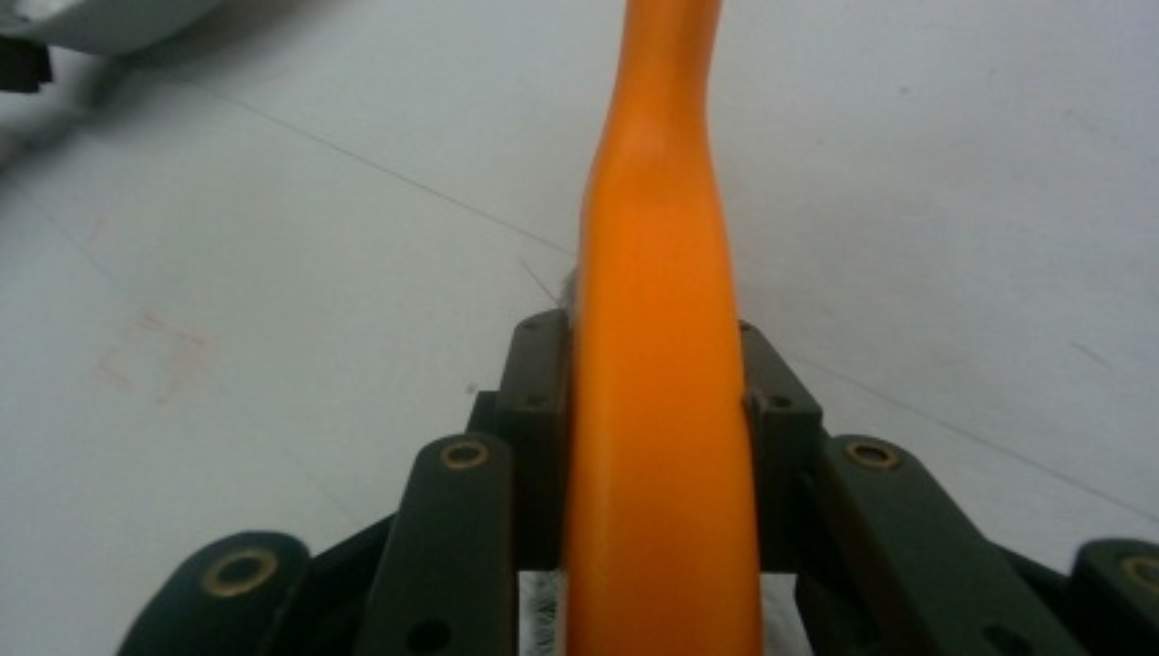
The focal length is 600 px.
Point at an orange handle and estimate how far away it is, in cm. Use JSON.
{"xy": [662, 589], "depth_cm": 6.7}
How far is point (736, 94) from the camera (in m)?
0.180
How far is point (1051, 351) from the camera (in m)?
0.123
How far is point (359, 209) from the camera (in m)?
0.209
